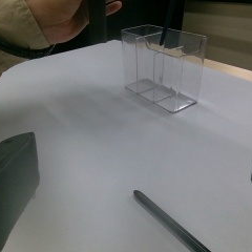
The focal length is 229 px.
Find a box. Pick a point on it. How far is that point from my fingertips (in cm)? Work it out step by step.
Where the fingertips would meet: pixel (141, 143), depth: about 11.2 cm
Box: pixel (164, 65), depth: about 31.0 cm
Ahead = object depth - fingertip depth = 31.0 - 11.2 = 19.8 cm
Right of the fingertips: about 4.7 cm
Down from the fingertips: about -9.1 cm
Total distance = sqrt(ahead^2 + right^2 + down^2) = sqrt(19.8^2 + 4.7^2 + (-9.1)^2) = 22.3 cm
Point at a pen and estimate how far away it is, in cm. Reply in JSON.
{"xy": [169, 225], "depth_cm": 18.8}
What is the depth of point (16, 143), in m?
0.076
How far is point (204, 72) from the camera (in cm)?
45.7
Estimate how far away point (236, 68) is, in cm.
51.7
